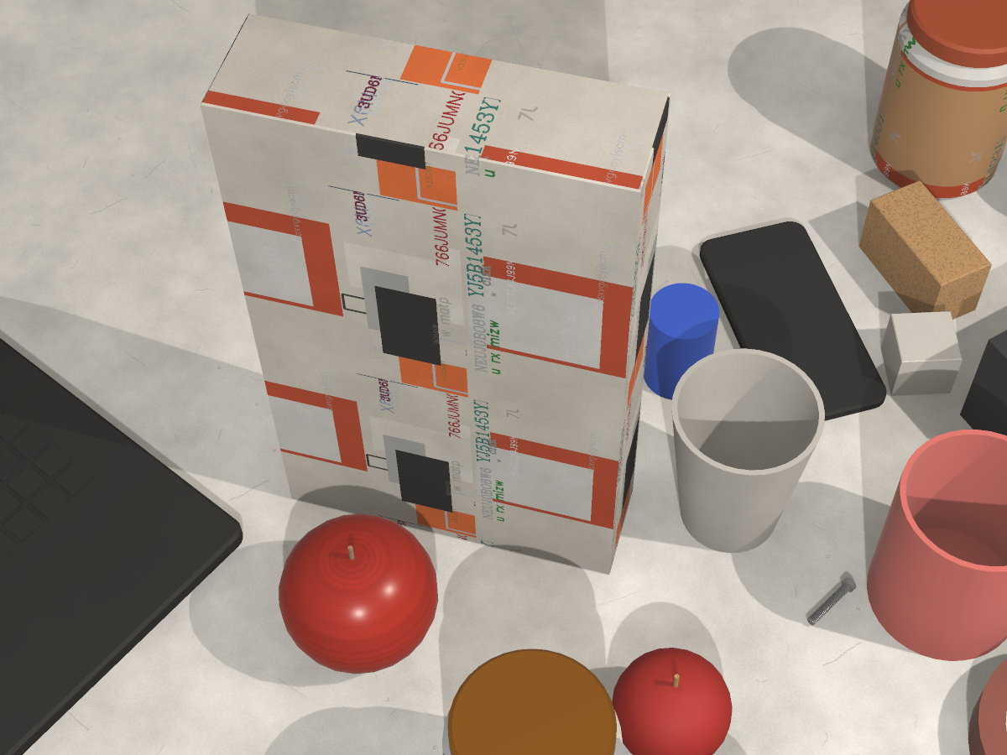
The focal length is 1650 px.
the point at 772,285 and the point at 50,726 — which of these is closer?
the point at 50,726

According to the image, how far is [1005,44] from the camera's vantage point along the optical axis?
0.96m

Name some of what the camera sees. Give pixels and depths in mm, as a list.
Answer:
- box [444, 279]: 735 mm
- bolt [832, 600]: 896 mm

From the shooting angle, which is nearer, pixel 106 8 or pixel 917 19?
pixel 917 19

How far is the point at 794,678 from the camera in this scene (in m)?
0.88

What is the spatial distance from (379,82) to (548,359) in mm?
155

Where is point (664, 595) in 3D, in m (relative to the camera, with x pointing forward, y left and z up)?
(0.907, -0.088, -0.120)

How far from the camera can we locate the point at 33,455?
950 millimetres

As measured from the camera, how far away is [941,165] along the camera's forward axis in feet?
3.40

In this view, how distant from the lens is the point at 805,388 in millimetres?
866

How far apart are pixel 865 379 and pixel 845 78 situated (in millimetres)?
259

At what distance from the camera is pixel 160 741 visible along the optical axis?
86.2 centimetres

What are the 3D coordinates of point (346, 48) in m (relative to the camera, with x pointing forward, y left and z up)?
(0.701, 0.067, 0.140)

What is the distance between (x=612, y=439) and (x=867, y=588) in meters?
0.20

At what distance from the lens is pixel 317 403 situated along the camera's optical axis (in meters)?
0.85

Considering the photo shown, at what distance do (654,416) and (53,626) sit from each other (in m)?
0.36

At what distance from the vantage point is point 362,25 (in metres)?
1.17
